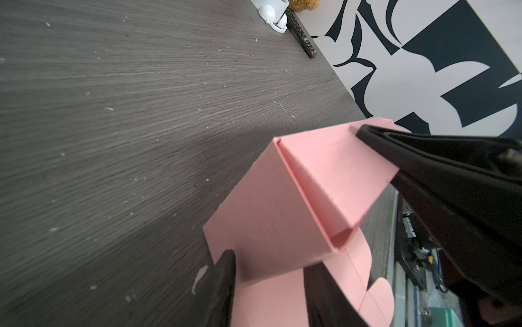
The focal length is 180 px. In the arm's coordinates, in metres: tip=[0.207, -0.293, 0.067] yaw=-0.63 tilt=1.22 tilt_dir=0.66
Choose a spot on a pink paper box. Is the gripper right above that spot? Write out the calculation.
Pink paper box: at (271, 209)
Going straight down, the gripper lands at: (266, 260)
Error right in the image ≈ -0.017 m (measured parallel to the ground, though from here the point appears right of the landing spot)
Error up in the image ≈ 0.013 m
Image right, in the arm's axes = (cos(yaw), sin(yaw)) = (cos(-0.63), sin(-0.63)) = (0.808, -0.589)
Image up, in the arm's axes = (-sin(yaw), cos(yaw)) = (0.589, 0.808)
Move = error right × image right + error up × image up = -0.017 × (0.808, -0.589) + 0.013 × (0.589, 0.808) = (-0.006, 0.021) m
New position = tip + move = (0.207, -0.293) + (-0.006, 0.021) = (0.201, -0.272) m
Distance to move = √((-0.006)² + 0.021²) = 0.022 m
Lined up (within 0.02 m)? 0.022 ≥ 0.02, so no
